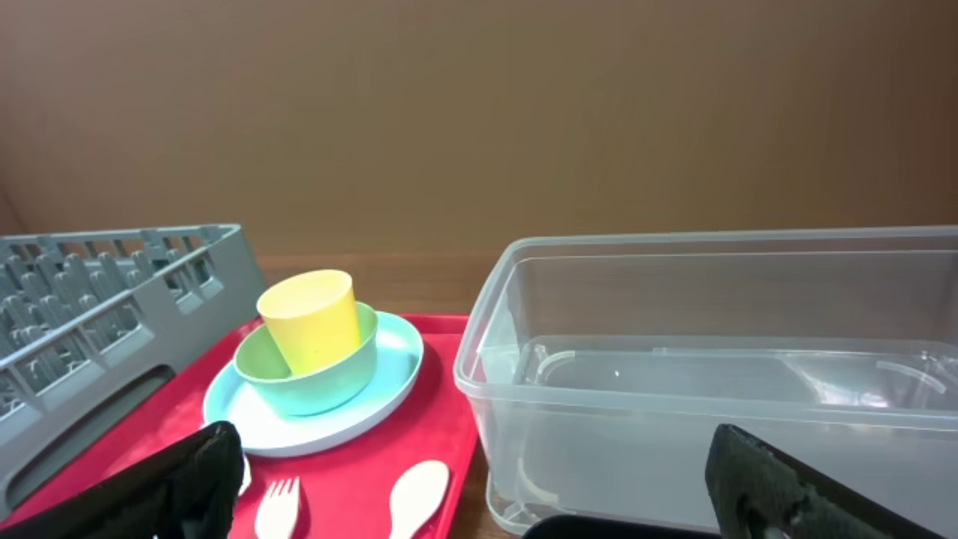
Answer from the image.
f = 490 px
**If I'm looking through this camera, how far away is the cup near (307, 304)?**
37.5 cm.

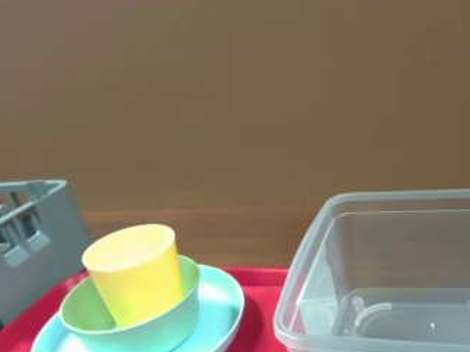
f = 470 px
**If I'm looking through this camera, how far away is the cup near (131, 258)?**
37.8 cm.

